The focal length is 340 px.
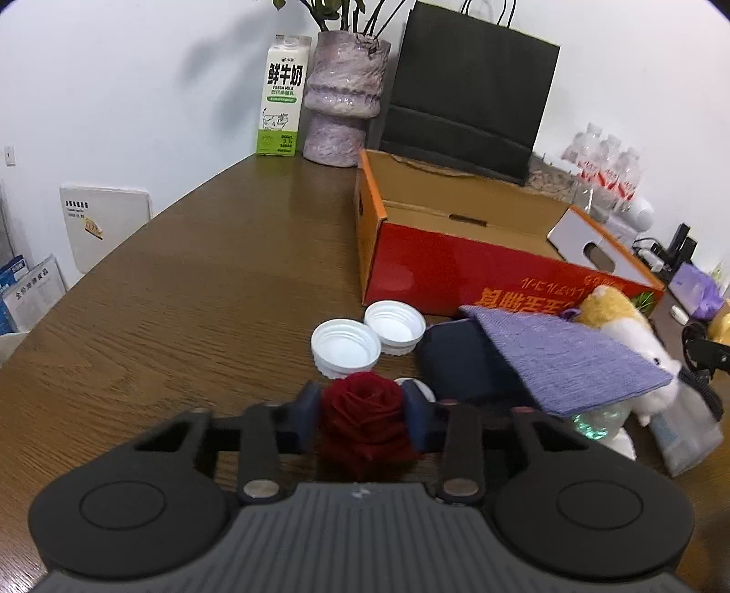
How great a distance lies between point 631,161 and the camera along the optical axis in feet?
1.683

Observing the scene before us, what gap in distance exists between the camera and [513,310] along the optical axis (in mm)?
263

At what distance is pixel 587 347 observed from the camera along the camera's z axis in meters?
0.172

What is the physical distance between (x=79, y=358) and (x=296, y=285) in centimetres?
17.6

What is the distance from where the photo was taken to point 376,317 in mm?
225

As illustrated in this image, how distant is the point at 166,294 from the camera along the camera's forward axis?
0.749 feet

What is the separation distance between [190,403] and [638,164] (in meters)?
0.866

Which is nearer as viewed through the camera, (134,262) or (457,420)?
(457,420)

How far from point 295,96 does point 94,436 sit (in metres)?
0.570

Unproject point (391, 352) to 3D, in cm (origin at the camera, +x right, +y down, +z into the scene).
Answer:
(1.9, 3.0, 21.9)

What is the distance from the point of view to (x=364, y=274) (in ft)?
0.856

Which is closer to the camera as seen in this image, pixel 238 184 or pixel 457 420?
pixel 457 420

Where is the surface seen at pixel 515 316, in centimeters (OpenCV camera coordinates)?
(11.4, 0.8, 23.4)

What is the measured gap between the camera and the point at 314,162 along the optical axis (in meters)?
0.558

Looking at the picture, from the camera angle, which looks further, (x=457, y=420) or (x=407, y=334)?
(x=407, y=334)

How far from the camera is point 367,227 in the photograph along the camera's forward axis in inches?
10.56

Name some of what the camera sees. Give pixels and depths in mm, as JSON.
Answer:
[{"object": "dark red rose", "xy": [365, 424], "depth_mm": 138}, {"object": "milk carton", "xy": [283, 91], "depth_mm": 493}, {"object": "purple vase", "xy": [342, 96], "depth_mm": 468}]

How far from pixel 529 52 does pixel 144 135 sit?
0.846 m
